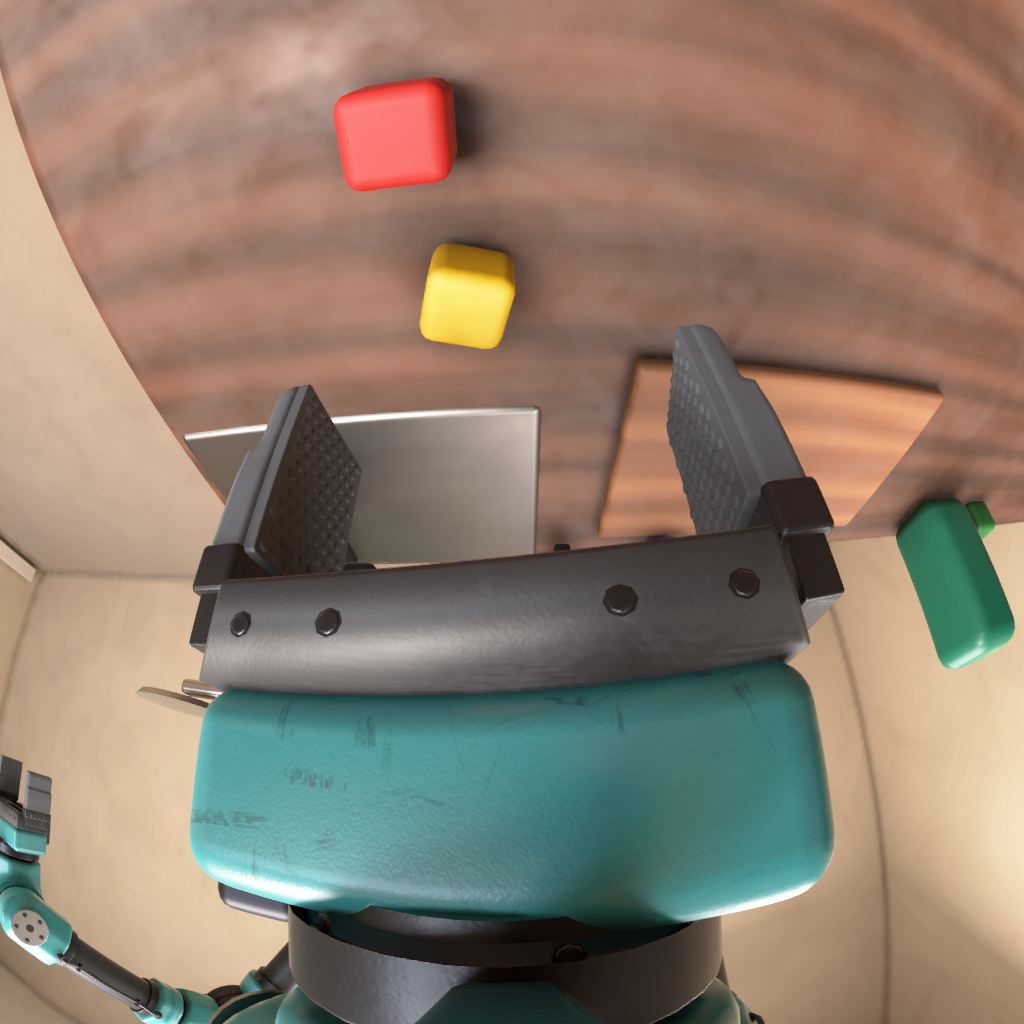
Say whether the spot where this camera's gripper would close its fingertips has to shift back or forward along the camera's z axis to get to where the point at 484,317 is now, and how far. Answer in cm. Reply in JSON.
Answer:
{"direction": "forward", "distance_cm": 3.5}

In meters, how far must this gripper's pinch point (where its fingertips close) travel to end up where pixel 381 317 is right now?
0.10

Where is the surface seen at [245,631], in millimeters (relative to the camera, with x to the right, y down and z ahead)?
(-44, 20, 70)

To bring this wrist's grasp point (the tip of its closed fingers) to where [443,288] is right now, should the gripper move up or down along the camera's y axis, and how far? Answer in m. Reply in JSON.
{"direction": "up", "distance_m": 0.047}

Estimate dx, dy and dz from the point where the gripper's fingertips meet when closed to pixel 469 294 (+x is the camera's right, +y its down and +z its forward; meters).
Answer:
(-0.011, -0.046, 0.027)

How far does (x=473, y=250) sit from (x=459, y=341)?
3.6 cm

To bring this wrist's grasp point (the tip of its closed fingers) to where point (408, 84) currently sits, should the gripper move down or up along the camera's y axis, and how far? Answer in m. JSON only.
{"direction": "up", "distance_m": 0.090}

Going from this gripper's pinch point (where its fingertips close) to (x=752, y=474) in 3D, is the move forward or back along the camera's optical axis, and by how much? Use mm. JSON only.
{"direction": "back", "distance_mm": 49}

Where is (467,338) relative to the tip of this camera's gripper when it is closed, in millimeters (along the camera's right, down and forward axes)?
(-12, -35, 42)

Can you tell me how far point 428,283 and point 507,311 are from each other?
0.03 meters

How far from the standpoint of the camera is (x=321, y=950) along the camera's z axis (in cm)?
3.7

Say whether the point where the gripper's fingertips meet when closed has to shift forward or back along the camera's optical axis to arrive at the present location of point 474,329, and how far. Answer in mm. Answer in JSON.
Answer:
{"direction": "forward", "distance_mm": 39}

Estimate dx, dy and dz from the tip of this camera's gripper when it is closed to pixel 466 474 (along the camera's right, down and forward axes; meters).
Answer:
(-0.023, 0.007, 0.155)

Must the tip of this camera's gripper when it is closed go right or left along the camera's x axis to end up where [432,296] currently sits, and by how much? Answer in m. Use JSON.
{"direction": "left", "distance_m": 0.024}

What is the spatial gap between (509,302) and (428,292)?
0.03 m

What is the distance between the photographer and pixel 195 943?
42.54 inches

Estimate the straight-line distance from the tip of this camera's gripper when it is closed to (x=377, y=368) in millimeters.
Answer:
115

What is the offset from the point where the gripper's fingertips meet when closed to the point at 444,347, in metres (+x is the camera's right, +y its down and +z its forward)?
(-0.027, -0.046, 0.082)

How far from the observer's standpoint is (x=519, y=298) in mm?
190

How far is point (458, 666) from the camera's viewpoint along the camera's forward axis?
0.202ft
